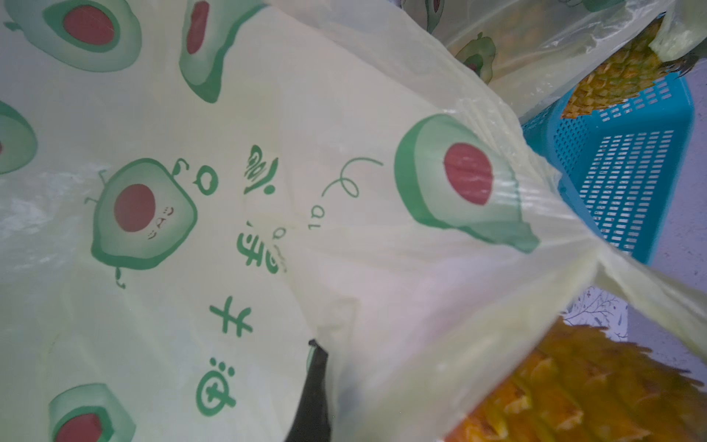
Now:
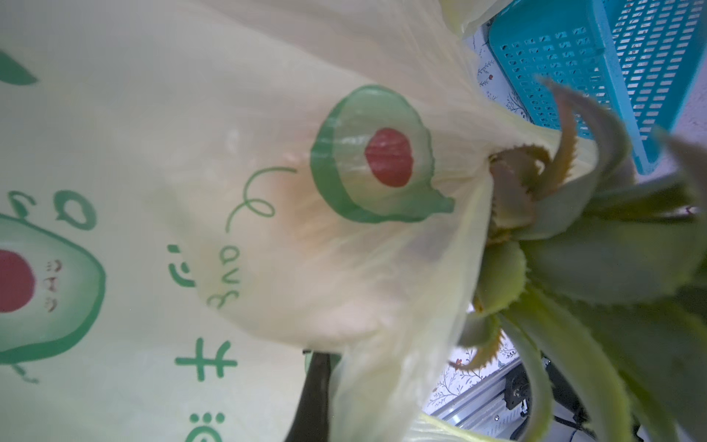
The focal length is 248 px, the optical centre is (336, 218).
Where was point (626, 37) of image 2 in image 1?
[603, 175]
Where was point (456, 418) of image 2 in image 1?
out of view
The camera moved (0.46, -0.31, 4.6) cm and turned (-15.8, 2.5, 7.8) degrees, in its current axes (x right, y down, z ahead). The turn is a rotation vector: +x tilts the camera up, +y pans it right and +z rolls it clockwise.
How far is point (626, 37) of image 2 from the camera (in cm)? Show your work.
Same point in image 1: (603, 175)
Lens distortion: small, but non-square pixels can throw off triangulation
Estimated depth ~ 34.1 cm
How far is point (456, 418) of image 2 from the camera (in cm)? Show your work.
Same point in image 1: out of view, so can't triangulate
Estimated depth ~ 37.4 cm
